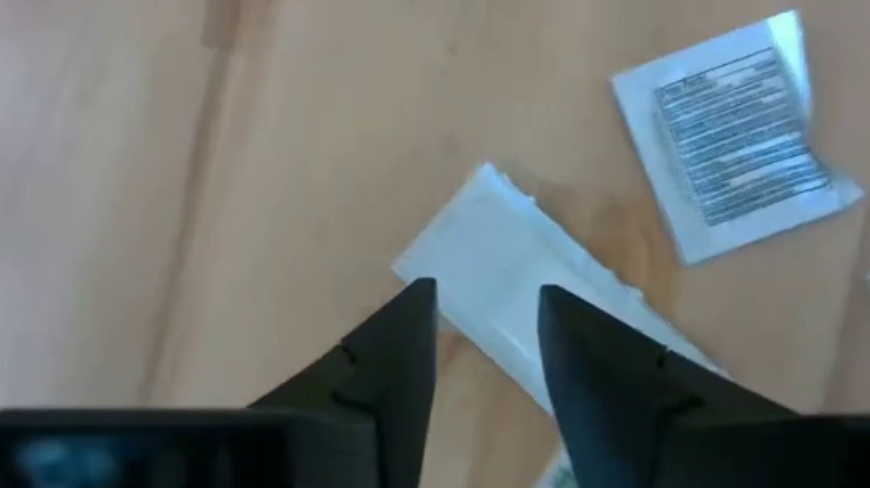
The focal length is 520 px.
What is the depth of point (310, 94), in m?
0.153
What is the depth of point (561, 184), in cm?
14.6
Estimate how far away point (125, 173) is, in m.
0.157
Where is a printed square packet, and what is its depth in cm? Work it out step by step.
Position in the image: (738, 131)
Edges: (702, 43), (772, 233)
Size in pixels = sqrt((772 - 702)^2 + (233 - 43)^2) = 202 px
Real size: about 5.6 cm
Distance = focal length * real size / size in pixels = 520 * 5.6 / 202 = 14.4 cm
